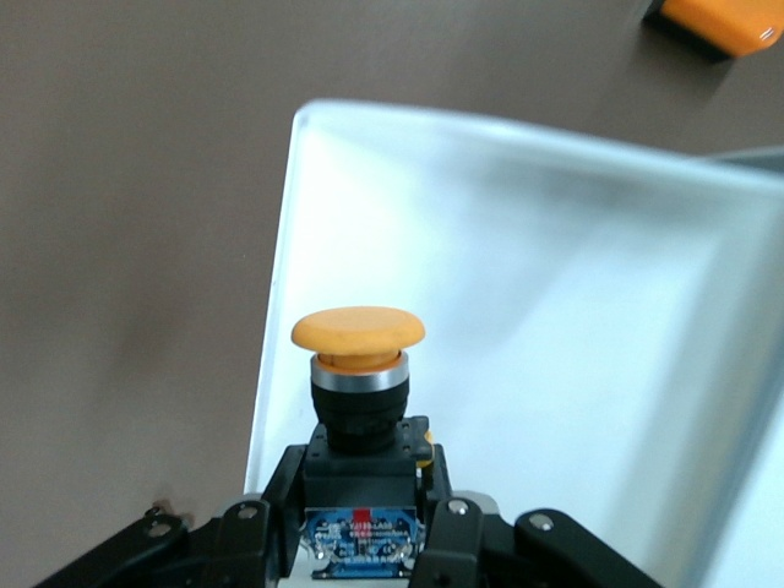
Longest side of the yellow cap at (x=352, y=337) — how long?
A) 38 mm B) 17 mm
A)

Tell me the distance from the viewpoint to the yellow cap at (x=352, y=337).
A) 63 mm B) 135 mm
B)

